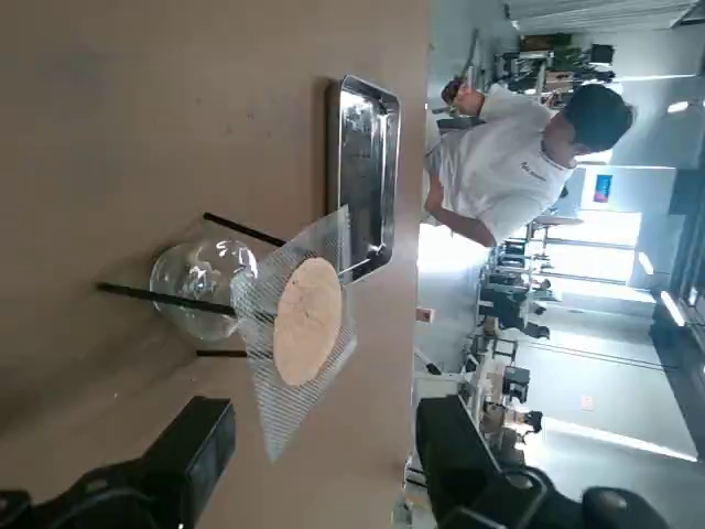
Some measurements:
1. Estimate the extra distance from the camera to pixel <610, 56> compared with pixel <584, 466>. (Unit: m) Round it. Answer in JSON.
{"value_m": 1.1}
2. Estimate the extra distance from the camera to pixel <684, 177> compared with the white T-shirt near <502, 166>. (Unit: m) Round it. Answer in JSON.
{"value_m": 3.9}
3. Estimate the extra distance from the camera to pixel <639, 338> compared with pixel <418, 44>. (Unit: m) Round it. Answer in JSON.
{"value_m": 5.0}
4. Estimate the extra distance from the camera to pixel <670, 277> compared with pixel <596, 133>. (Unit: m) Round it. Answer in JSON.
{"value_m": 4.4}
5. How far apart, point to point, are the white T-shirt near <502, 166> and pixel <639, 338>? (Unit: m) Round it. Answer in JSON.
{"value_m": 5.5}
6. Find the real distance, not the image one, between pixel <584, 466> and pixel <418, 44>. (Unit: m) Round it. Answer in JSON.
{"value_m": 4.9}
